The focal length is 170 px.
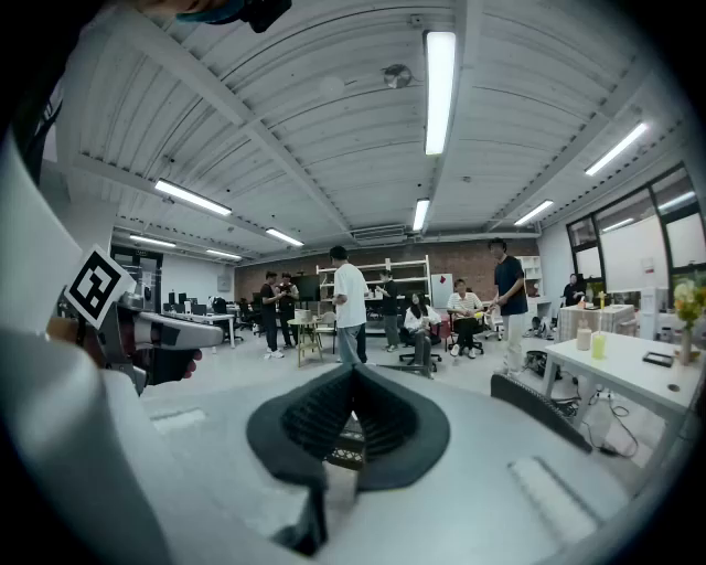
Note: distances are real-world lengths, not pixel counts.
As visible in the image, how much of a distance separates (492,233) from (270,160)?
5.255 meters

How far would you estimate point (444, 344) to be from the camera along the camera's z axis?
9.821 ft

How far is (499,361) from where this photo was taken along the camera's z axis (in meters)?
1.859

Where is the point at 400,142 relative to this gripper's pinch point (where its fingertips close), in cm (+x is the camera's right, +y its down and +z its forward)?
(58.4, -176.7, 154.7)

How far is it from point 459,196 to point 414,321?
256.8 centimetres

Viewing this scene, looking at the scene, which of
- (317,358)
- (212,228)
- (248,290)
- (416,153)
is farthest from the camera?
(248,290)

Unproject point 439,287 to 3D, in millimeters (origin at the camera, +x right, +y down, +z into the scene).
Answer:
(2076, 136, 3771)

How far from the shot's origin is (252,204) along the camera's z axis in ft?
9.002

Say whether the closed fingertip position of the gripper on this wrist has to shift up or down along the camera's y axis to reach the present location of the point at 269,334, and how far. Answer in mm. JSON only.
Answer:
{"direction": "down", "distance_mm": 969}

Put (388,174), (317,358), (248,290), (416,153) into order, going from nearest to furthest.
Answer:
(416,153)
(388,174)
(317,358)
(248,290)

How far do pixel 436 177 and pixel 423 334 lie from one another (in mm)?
2315

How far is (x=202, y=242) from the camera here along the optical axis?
3848 mm

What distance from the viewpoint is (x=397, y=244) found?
4711 mm

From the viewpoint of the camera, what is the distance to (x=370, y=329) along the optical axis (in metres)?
4.355

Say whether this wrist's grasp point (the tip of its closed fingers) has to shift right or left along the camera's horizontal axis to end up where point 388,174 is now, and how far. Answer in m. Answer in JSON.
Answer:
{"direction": "right", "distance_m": 0.544}

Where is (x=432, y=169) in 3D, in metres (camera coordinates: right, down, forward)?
(1.190, -1.700, 2.089)

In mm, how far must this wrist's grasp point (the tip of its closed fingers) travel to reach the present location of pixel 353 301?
1617

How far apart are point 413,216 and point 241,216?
3.951 meters

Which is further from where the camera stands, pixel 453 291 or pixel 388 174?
pixel 453 291

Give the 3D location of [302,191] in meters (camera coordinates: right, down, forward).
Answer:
(-0.883, -1.559, 2.589)

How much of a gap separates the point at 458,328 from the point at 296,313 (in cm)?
275.6

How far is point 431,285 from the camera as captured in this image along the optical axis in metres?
3.827

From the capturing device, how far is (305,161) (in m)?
1.920

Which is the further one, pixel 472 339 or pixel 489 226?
pixel 489 226

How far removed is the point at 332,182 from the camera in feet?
7.988

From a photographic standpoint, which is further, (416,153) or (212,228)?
(212,228)

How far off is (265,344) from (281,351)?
0.783m
